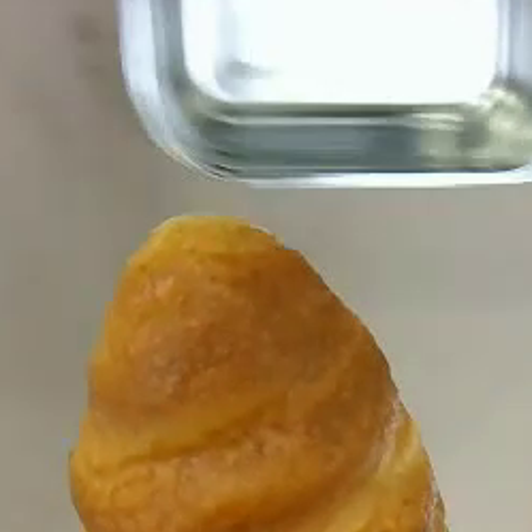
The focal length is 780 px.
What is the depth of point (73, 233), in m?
0.266
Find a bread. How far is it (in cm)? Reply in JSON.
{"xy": [261, 511], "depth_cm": 9.2}
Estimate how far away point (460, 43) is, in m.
0.237
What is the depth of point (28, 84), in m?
0.243
